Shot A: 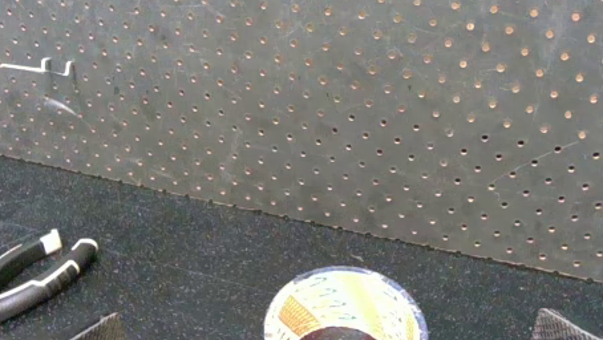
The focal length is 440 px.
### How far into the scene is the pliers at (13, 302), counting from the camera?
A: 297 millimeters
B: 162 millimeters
A

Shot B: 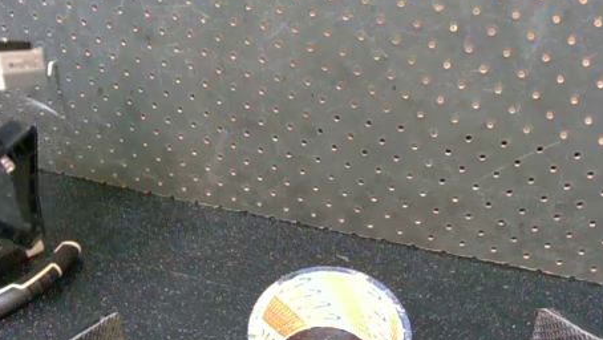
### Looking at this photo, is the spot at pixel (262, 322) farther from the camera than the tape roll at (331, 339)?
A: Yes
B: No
B

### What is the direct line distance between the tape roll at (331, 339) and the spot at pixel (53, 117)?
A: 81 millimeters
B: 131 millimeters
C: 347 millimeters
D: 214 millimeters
C

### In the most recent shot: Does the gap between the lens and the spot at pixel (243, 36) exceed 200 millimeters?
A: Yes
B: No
A

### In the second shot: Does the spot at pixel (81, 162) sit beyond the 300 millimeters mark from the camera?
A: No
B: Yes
B

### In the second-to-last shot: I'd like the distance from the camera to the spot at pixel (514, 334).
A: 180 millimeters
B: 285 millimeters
B

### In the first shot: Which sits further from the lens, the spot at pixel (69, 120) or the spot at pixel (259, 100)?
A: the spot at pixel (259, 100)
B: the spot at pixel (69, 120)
B

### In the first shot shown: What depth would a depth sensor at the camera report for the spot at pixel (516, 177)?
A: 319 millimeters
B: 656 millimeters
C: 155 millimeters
A

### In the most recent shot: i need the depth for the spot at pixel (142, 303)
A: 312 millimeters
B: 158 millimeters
A

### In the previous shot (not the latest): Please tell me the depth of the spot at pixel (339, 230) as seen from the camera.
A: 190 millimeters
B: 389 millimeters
B

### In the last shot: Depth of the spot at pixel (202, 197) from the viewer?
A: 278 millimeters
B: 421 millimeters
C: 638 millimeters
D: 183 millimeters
B

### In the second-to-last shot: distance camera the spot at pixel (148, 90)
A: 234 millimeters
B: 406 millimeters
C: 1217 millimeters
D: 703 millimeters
B

